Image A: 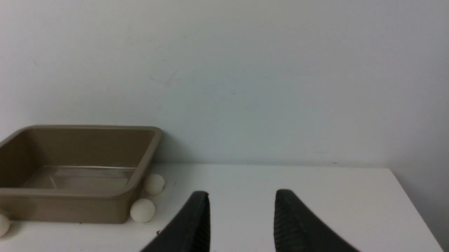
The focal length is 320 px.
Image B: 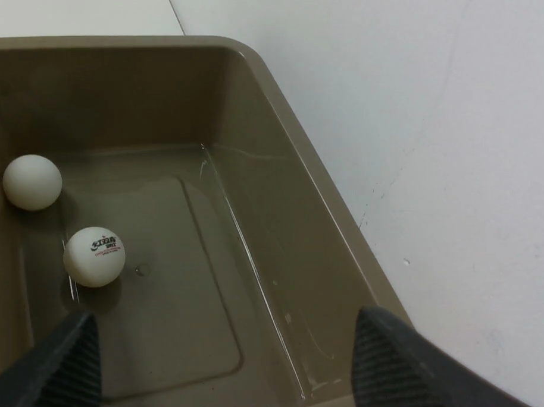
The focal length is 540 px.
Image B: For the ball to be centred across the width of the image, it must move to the right.
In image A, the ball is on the left.
